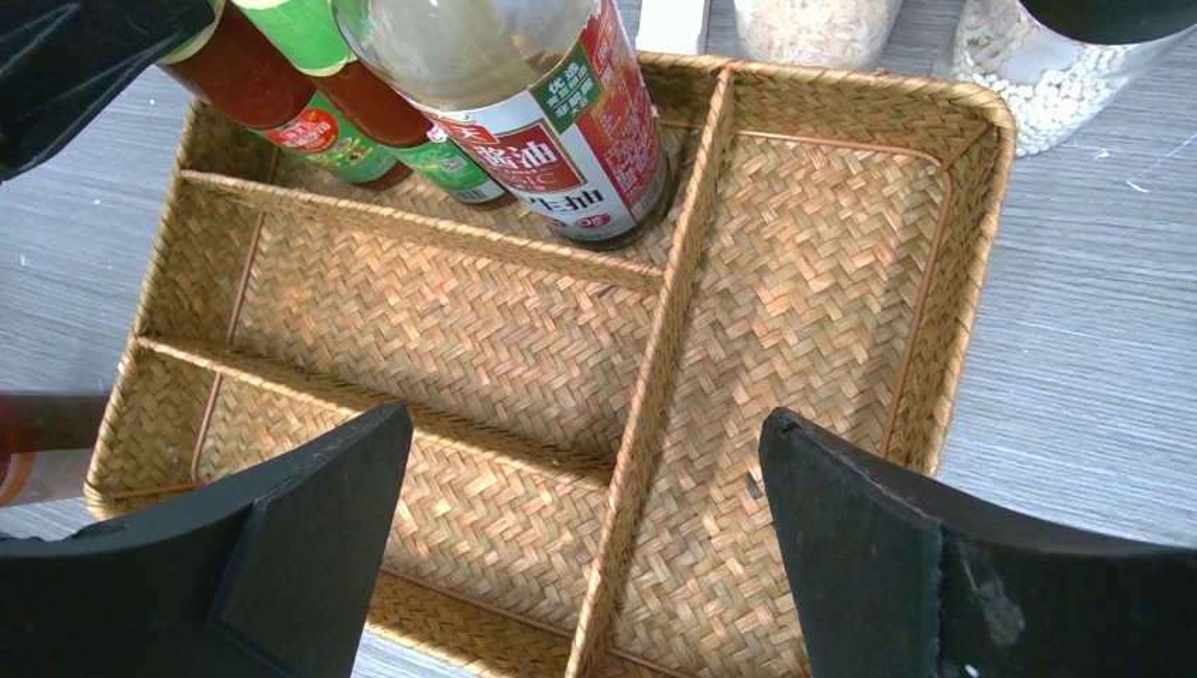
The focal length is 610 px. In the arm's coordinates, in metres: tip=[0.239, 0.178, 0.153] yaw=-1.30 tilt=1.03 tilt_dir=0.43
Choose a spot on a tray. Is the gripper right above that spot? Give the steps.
Tray: pixel (974, 283)
Going straight down, the gripper lands at: (642, 424)
Error right in the picture ≈ 0.114 m
Error up in the picture ≈ 0.045 m
Picture right, in the arm's axes = (cos(yaw), sin(yaw)) = (cos(-1.30), sin(-1.30)) = (0.267, -0.964)
Picture up, in the arm's axes = (-sin(yaw), cos(yaw)) = (0.964, 0.267)
Move = error right * picture right + error up * picture up = 0.114 * (0.267, -0.964) + 0.045 * (0.964, 0.267) = (0.074, -0.098) m
Goal = tip + move = (0.239, 0.178) + (0.074, -0.098) = (0.313, 0.080) m
Distance to move = sqrt(0.074^2 + (-0.098)^2) = 0.123 m
Lined up (within 0.02 m)? 0.123 >= 0.02, so no
